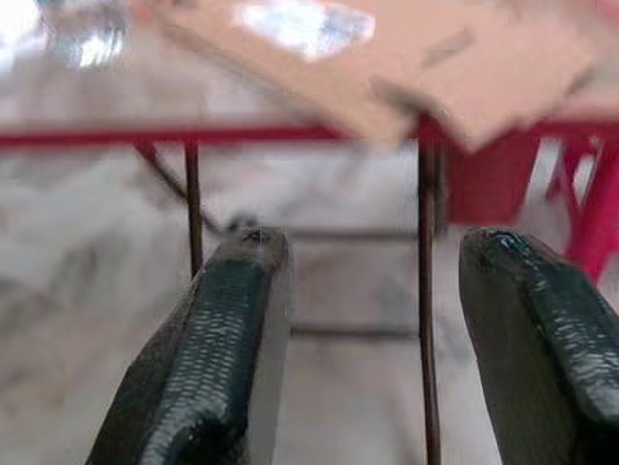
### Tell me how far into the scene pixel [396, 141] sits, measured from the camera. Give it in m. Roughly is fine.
I'd say 0.26 m.

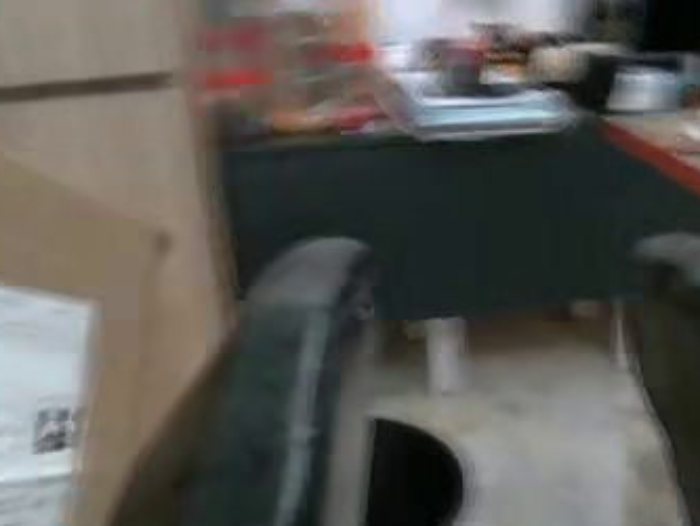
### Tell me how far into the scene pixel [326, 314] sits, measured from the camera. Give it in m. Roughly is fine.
I'd say 0.07 m.

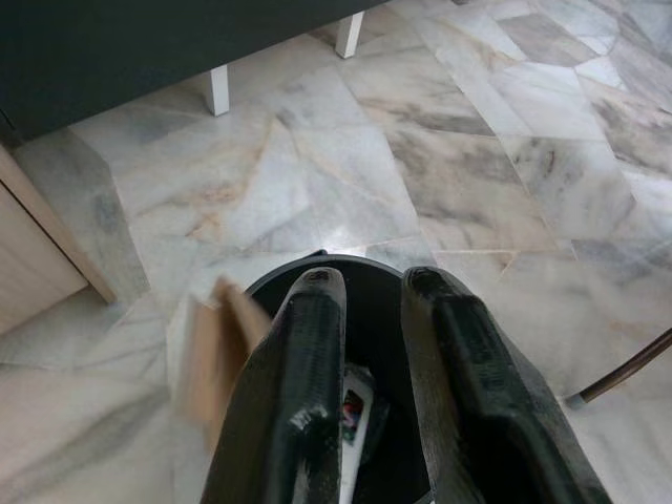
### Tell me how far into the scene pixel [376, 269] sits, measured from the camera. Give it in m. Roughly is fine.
I'd say 0.50 m.

